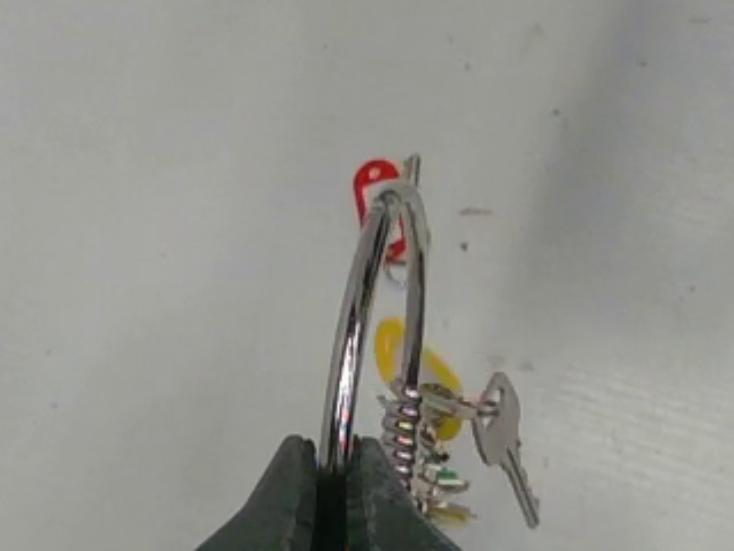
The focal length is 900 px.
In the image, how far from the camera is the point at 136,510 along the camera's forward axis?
0.408m

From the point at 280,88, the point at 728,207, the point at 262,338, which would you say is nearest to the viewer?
the point at 728,207

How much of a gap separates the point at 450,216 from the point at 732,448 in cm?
15.3

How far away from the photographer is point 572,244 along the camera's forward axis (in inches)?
15.53

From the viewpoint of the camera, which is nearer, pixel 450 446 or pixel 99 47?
pixel 450 446

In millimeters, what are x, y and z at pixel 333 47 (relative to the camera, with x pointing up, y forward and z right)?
(110, 444, -16)

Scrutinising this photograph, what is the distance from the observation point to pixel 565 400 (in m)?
0.379

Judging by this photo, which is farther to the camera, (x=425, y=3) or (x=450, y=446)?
(x=425, y=3)

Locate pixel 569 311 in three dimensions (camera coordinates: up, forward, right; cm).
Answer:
(-1.6, 38.8, 8.7)

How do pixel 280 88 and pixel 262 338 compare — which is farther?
pixel 280 88

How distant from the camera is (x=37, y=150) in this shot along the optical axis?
0.469 meters

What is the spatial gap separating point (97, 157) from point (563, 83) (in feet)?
0.758

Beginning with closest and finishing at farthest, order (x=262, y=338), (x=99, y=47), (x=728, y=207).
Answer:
1. (x=728, y=207)
2. (x=262, y=338)
3. (x=99, y=47)

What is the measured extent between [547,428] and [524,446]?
1.2 centimetres

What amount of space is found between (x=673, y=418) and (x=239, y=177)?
226 mm

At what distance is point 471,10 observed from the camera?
43.3 cm

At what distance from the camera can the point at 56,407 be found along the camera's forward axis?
430 millimetres

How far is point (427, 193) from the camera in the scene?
16.34 inches

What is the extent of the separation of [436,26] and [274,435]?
0.206 m

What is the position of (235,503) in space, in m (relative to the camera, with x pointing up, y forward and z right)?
(-0.103, 0.398, -0.060)

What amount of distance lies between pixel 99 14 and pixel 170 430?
8.86 inches

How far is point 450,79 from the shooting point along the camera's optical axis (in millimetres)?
426

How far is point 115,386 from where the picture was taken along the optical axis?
42.6 centimetres
